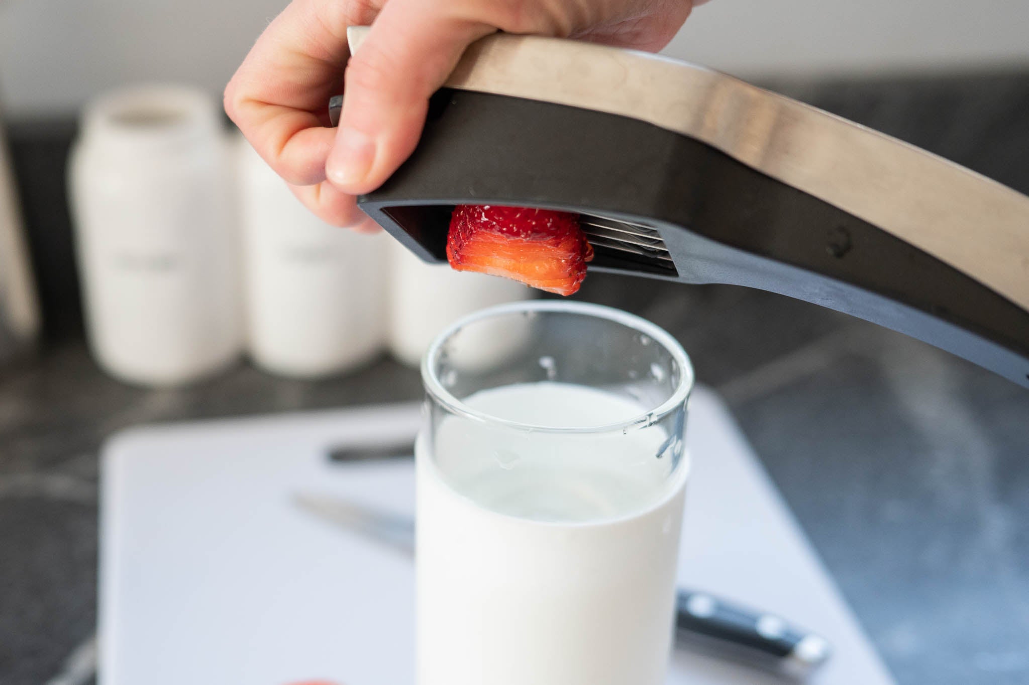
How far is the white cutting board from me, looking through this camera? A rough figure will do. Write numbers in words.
fifty-six centimetres
